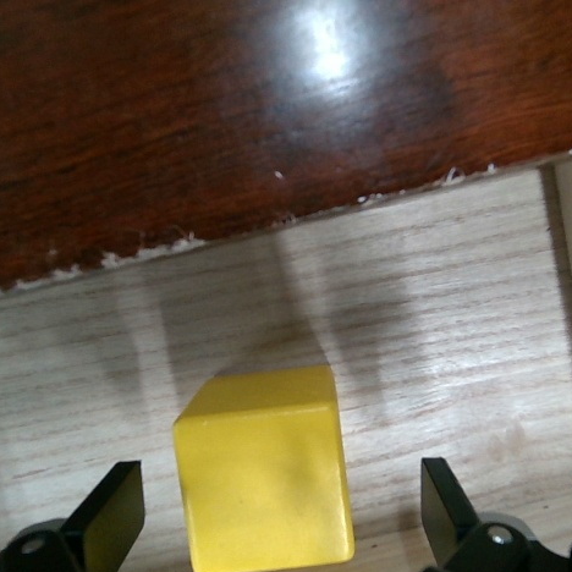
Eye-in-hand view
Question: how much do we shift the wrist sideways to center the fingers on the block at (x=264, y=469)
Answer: 0.4 centimetres to the left

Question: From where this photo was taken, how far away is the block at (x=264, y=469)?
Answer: 13.8 centimetres

